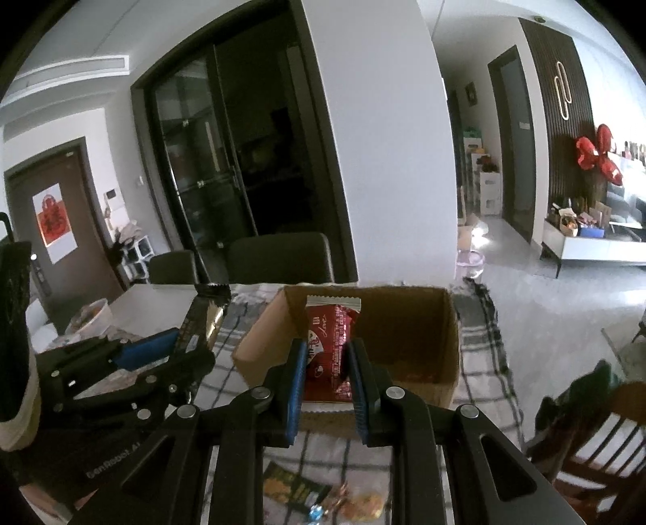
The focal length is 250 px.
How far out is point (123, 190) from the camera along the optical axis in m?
1.64

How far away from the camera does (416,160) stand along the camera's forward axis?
106.9cm

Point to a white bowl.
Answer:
(95, 315)

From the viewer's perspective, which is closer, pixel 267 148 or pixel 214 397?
pixel 214 397

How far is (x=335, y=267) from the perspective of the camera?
5.264ft

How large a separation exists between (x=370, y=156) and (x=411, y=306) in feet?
3.42

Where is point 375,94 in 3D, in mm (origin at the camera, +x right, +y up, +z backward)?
(233, 882, -945)

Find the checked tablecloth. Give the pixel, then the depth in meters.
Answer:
(481, 354), 0.340 meters

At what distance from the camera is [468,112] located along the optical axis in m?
2.88

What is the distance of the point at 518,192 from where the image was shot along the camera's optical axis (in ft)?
7.20

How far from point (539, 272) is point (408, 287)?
2.10 m

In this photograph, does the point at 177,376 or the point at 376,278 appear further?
the point at 376,278

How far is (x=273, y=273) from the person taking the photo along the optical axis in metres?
0.73

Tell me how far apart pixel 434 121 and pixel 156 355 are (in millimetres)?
1302

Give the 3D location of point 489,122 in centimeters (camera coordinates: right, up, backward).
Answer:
(219.8, 209.6, -233.7)

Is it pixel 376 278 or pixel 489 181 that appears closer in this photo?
pixel 376 278

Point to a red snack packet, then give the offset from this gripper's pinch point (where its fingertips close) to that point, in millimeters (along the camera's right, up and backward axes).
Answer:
(330,344), offset (0, 5, 13)

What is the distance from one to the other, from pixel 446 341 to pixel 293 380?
241 mm

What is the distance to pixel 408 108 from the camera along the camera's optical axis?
941 millimetres

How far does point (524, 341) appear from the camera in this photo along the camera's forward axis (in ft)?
3.52

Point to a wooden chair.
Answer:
(596, 436)
